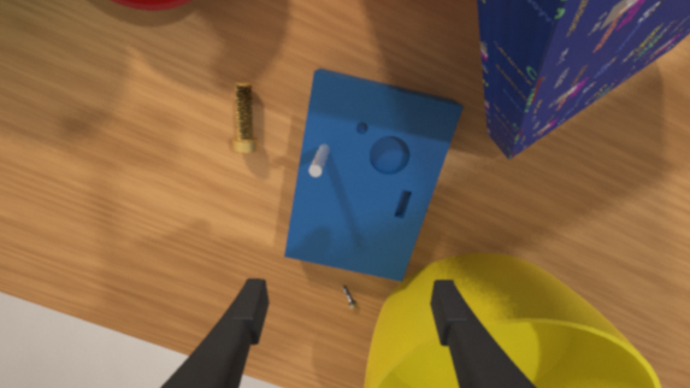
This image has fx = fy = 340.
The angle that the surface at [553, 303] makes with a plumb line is 3°.
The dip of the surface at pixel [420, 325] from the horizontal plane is 87°.
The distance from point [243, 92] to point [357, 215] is 11.9 cm.
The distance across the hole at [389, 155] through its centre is 2.8 cm.
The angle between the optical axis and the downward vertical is 24°.
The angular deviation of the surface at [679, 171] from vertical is 90°.
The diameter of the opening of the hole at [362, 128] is 0.8 cm.
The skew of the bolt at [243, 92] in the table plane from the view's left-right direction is 85°.
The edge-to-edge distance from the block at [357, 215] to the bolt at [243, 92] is 3.5 cm.
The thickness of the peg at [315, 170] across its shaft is 0.7 cm.
